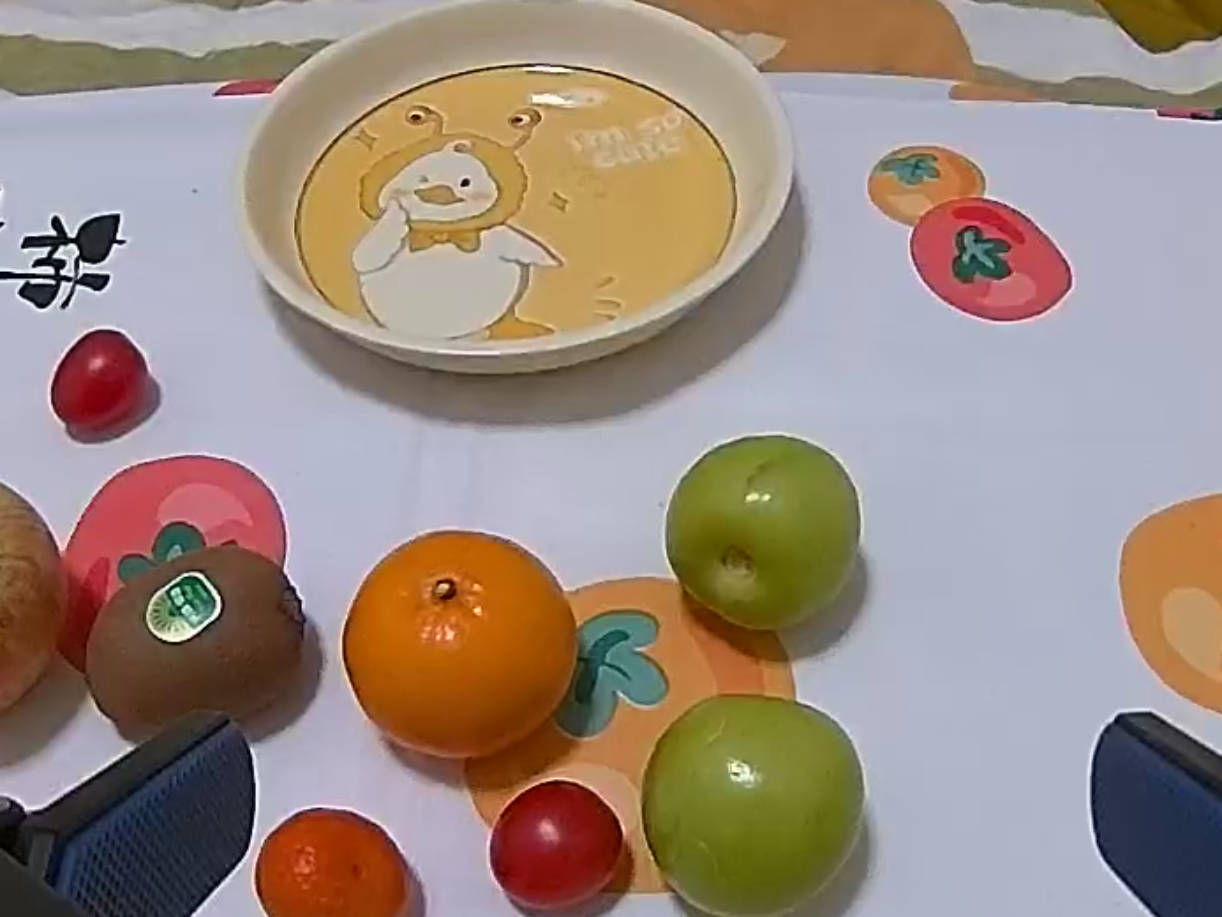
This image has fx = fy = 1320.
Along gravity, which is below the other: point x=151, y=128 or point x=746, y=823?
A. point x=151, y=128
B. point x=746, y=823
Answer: A
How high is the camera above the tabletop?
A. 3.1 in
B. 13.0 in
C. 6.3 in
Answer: B
